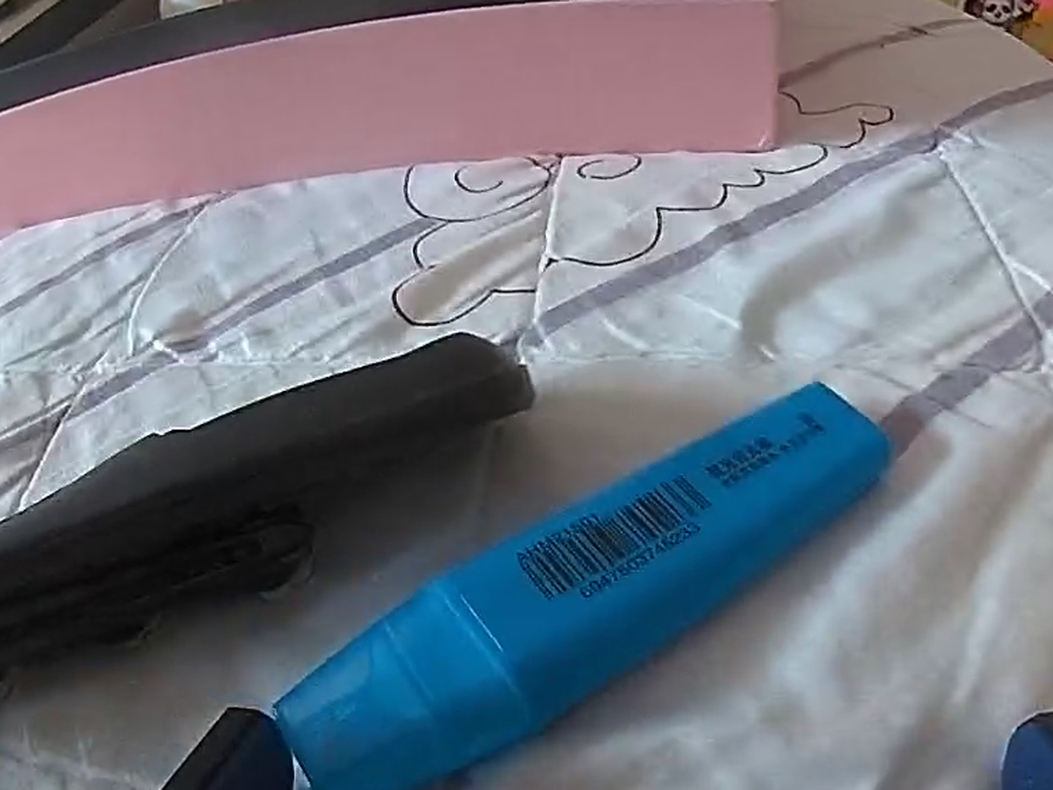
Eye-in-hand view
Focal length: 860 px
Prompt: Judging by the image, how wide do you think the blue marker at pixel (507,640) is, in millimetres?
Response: I'd put it at 24 millimetres.

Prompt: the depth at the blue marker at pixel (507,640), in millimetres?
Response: Approximately 107 millimetres.

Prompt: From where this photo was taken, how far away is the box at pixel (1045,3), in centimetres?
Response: Maybe 97.6 centimetres.

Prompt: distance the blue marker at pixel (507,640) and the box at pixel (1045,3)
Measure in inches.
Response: Roughly 49.7 inches.

